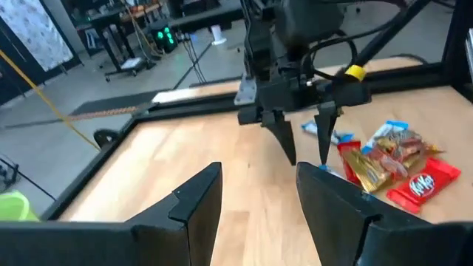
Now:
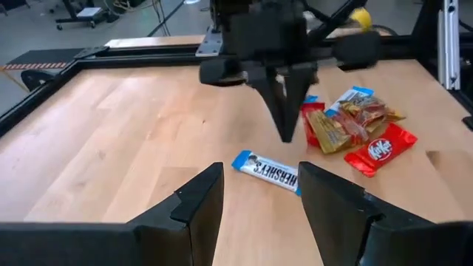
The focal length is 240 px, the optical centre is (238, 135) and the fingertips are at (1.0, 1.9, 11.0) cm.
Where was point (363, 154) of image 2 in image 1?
[405, 191]
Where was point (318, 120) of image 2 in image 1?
[356, 159]
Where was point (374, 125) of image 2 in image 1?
[411, 161]
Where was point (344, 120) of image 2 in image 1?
[380, 156]
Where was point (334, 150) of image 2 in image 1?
[375, 188]
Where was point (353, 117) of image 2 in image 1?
[389, 153]
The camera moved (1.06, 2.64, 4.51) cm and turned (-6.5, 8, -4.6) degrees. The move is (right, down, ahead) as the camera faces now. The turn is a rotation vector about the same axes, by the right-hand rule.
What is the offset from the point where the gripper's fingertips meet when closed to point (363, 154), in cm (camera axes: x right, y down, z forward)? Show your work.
Same point in image 1: (405, 191)
Lens distortion: small
Corrected for the turn = (405, 191) rotated by (6.5, -8, 4.6) degrees = (353, 170)
Shift in y = 170 - 154 = 16 px
Pixels from centre = 170 - 135 = 35 px
Depth = (focal length × move down - pixels from centre × move ahead) / shift = (240 × 2.64 - 35 × 4.51) / 16 = (633.6 - 157.85) / 16 = 475.75 / 16 = 29.7 cm
Right of the camera ≈ 15.5 cm
Down from the camera ≈ 2.5 cm
Offset = (right, down, depth) - fingertips = (15.5, 2.5, 29.7) - (1.0, 1.9, 11.0) = (14.5, 0.6, 18.7) cm
Between the fingers? no
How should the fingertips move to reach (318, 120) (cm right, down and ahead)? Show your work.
Same point in image 1: (356, 159)
Lens distortion: small
Corrected for the turn = (356, 159) rotated by (6.5, -8, 4.6) degrees = (315, 139)
Shift in y = 139 - 120 = 19 px
Pixels from centre = 139 - 135 = 4 px
Depth = (focal length × move down - pixels from centre × move ahead) / shift = (240 × 2.64 - 4 × 4.51) / 19 = (633.6 - 18.04) / 19 = 615.56 / 19 = 32.4 cm
Right of the camera = (x - centre x) × depth / focal length = (318 - 238) × 32.4 / 240 = 10.8 cm
Down from the camera = (y - centre y) × depth / focal length = (120 - 135) × 32.4 / 240 = -2.0 cm
Offset = (right, down, depth) - fingertips = (10.8, -2.0, 32.4) - (1.0, 1.9, 11.0) = (9.8, -3.9, 21.4) cm
Between the fingers? no
